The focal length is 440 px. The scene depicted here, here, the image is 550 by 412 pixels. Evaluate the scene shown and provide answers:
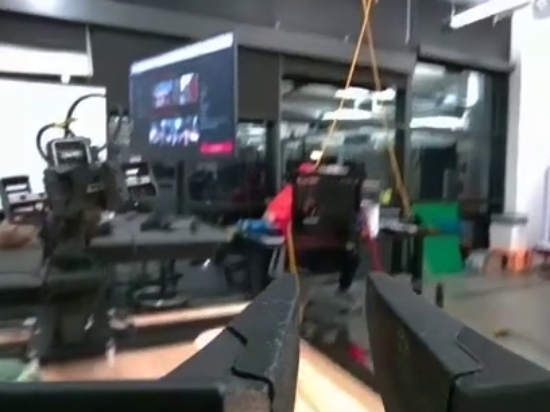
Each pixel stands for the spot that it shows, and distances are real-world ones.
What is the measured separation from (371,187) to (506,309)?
69.19 inches

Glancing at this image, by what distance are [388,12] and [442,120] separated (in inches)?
48.61

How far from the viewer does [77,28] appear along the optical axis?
3.196 m

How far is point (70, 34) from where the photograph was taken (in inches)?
125.12

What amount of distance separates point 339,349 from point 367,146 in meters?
3.675

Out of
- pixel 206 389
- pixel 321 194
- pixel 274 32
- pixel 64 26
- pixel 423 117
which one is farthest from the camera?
pixel 423 117

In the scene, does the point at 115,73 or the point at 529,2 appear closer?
the point at 115,73

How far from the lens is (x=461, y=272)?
4.527 metres

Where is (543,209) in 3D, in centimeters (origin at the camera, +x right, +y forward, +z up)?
(286.7, 450.9, -3.5)

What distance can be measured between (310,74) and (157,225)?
123.11 inches

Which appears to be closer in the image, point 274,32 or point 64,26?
point 64,26

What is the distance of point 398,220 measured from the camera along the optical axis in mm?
2994

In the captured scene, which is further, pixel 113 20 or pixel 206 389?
pixel 113 20

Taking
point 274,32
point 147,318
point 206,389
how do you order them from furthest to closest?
1. point 274,32
2. point 147,318
3. point 206,389

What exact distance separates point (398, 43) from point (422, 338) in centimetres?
468.6

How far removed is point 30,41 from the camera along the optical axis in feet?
10.078

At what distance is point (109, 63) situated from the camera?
3298mm

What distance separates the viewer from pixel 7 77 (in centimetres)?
287.9

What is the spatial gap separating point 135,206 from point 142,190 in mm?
24

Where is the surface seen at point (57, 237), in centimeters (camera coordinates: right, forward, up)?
(-31.3, 64.5, -4.6)

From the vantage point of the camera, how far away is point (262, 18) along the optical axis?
3.786 m

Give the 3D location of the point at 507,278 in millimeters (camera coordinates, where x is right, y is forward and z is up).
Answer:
(2556, 4658, -791)

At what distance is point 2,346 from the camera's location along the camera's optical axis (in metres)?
0.700
